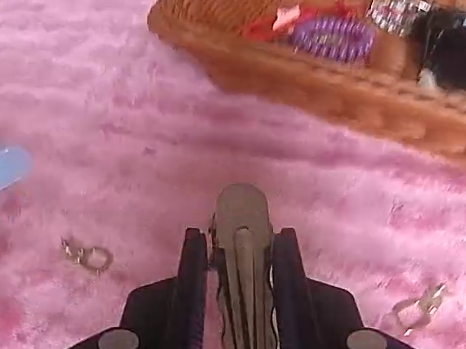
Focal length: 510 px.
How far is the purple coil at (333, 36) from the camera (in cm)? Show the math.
Actual size ≈ 5.1 cm
Edges: (294, 28), (371, 45)
Size in the image = √((371 - 294)² + (45 - 28)²) = 79 px
Depth = focal length × actual size / size in the image = 510 × 5.1 / 79 = 32.9 cm
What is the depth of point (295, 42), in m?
0.314
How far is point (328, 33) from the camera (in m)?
0.316
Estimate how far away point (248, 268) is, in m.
0.118
